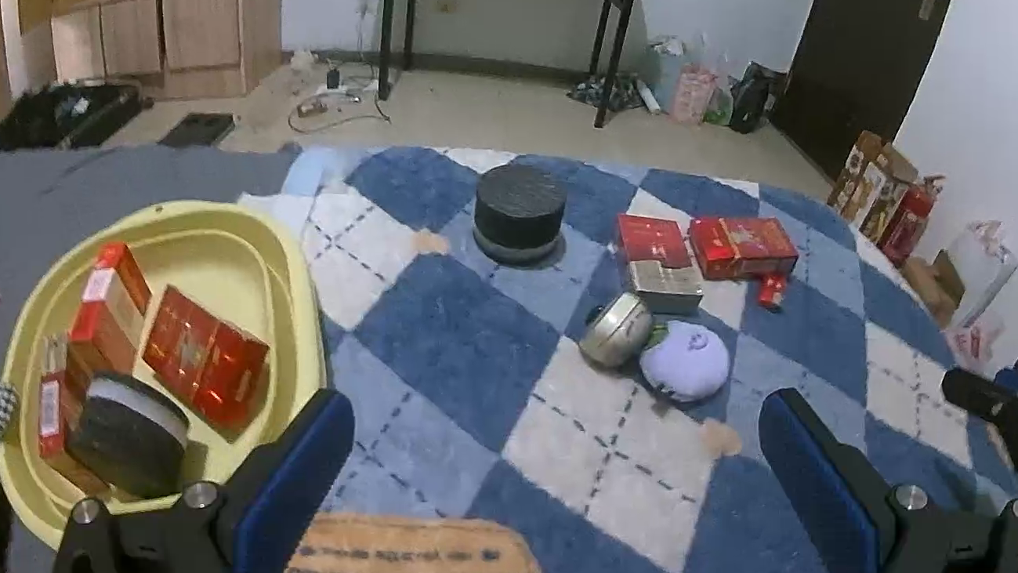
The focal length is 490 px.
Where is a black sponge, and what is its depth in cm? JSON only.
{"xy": [521, 204], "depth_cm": 34.7}
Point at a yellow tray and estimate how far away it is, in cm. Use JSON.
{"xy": [230, 257], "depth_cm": 30.4}
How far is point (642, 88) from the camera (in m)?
2.025
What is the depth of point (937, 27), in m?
1.216
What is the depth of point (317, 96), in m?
1.549
